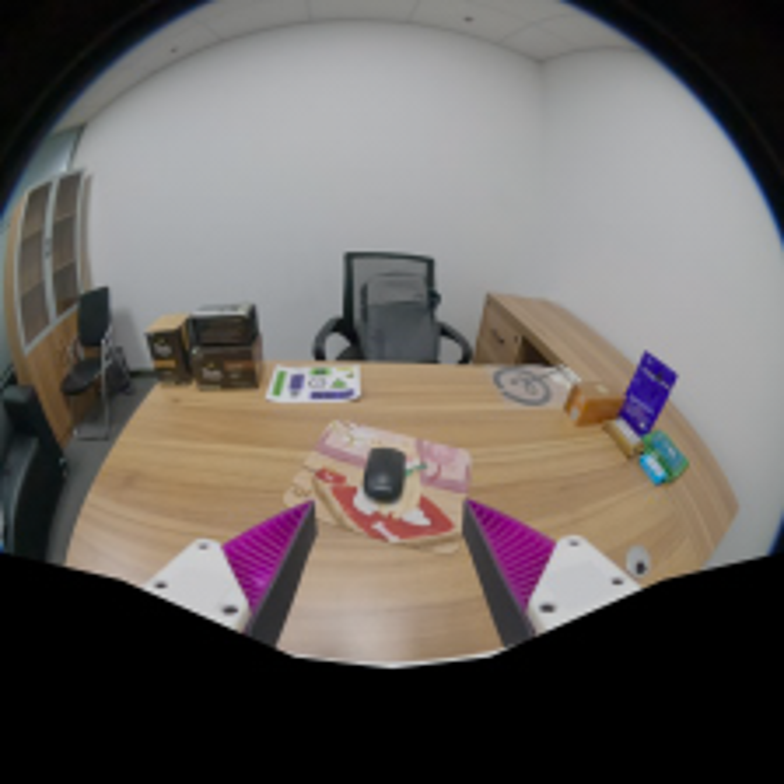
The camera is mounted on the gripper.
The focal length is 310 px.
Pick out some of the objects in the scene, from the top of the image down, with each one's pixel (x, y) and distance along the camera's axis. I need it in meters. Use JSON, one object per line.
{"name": "black chair", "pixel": [362, 271], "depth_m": 1.295}
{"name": "black mesh office chair", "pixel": [400, 285], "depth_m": 1.257}
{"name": "brown cardboard box", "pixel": [169, 337], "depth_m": 0.517}
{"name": "wooden cabinet", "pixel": [502, 337], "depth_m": 1.331}
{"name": "brown cardboard box", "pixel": [215, 365], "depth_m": 0.559}
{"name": "purple package", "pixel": [652, 383], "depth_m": 0.543}
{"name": "white printed paper", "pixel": [313, 383], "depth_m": 0.648}
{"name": "brown cardboard box", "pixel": [589, 400], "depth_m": 0.574}
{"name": "black computer mouse", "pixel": [386, 467], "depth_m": 0.440}
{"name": "colorful mouse pad", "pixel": [428, 516], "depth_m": 0.404}

